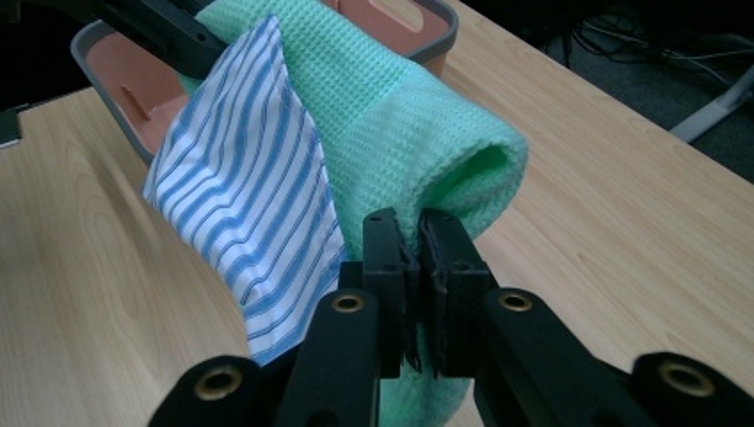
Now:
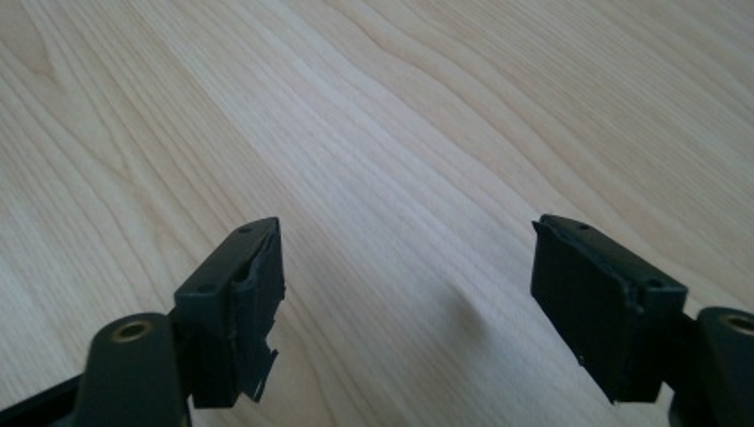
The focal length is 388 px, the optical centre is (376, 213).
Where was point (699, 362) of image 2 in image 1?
on the gripper
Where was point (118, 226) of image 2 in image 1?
out of view
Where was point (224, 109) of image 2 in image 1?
out of view
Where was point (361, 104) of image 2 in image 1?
out of view
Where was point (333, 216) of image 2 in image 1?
out of view
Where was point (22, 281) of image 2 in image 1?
out of view
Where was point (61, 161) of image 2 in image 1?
out of view
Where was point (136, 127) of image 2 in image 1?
out of view
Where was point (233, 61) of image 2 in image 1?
out of view
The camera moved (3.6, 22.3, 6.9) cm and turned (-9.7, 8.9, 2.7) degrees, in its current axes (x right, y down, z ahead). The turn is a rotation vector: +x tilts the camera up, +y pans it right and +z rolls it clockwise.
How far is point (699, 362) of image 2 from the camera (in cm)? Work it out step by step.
Match in image 1: it moves with the camera, so can't triangulate
Depth by eye ≈ 5.8 cm
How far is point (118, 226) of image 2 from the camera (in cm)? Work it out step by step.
Match in image 1: out of view, so can't triangulate
Depth by eye ≈ 11.9 cm
